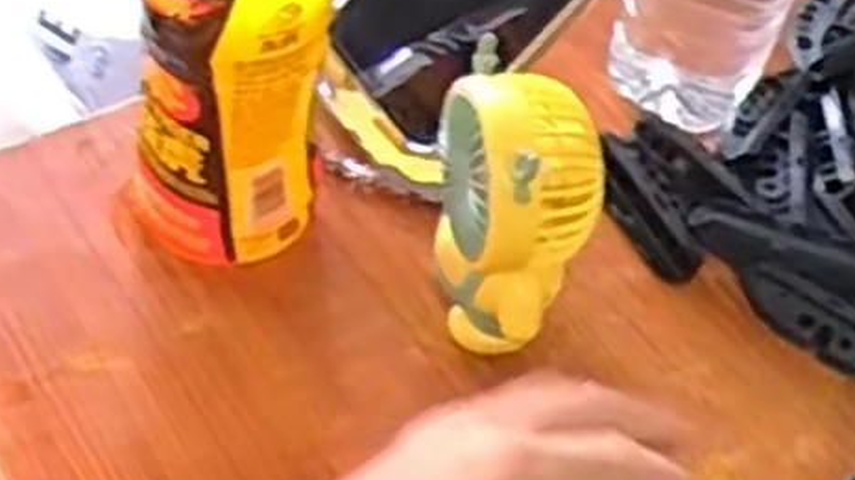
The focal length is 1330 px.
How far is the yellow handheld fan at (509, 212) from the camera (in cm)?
46.8
